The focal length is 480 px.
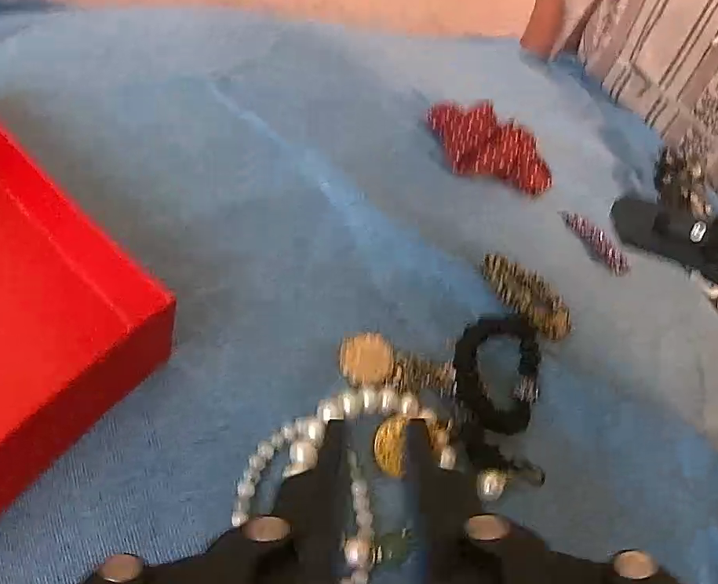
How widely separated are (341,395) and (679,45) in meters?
0.702

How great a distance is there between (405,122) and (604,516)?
29.6 centimetres

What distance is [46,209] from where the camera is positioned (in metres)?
0.169

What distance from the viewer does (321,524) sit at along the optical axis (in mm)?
80

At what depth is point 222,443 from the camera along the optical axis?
0.522 ft

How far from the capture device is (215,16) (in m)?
0.387

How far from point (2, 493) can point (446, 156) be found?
0.328 metres

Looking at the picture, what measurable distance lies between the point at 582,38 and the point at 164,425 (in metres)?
0.809

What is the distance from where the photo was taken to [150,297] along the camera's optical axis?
6.02 inches

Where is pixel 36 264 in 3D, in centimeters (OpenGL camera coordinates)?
(-13.6, 1.3, -17.1)

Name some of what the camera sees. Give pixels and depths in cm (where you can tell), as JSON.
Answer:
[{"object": "pearl necklace", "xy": [304, 437]}, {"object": "blue cloth", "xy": [264, 162], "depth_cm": 26.3}, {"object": "black hair tie", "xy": [494, 374]}]

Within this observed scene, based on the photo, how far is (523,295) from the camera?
23.9 cm

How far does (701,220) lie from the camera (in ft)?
0.471

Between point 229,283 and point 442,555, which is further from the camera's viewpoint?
point 229,283

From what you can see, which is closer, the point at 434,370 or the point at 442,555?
the point at 442,555

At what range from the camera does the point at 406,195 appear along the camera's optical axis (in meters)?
0.288

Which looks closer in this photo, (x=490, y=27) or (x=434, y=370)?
(x=434, y=370)

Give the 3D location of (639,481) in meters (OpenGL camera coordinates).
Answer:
(0.146, -0.098, -0.207)
